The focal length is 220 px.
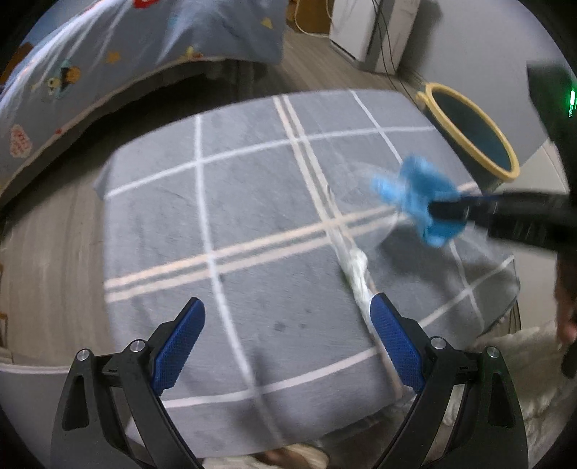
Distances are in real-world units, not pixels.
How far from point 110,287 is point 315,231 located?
22.6 cm

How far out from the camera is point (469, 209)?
0.374ft

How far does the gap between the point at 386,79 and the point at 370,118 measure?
823mm

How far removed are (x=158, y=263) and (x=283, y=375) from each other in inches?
6.13

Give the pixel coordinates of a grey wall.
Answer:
(479,47)

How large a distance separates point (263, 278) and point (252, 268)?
0.013m

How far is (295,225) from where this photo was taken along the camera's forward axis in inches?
8.47

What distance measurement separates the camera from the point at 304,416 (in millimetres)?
145

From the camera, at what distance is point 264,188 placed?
229 millimetres

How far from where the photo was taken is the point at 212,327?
0.173m

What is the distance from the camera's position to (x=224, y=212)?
8.51 inches

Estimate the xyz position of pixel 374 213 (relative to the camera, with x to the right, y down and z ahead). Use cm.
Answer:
(9.1, -2.7, 22.5)

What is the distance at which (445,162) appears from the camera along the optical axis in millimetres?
262

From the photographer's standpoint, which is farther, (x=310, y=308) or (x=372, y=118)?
(x=372, y=118)

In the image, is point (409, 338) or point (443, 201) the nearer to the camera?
point (409, 338)

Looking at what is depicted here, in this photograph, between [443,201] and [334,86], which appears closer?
[443,201]

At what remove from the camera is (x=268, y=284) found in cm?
19.2

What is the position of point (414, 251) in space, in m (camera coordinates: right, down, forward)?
(0.132, 0.014, 0.209)
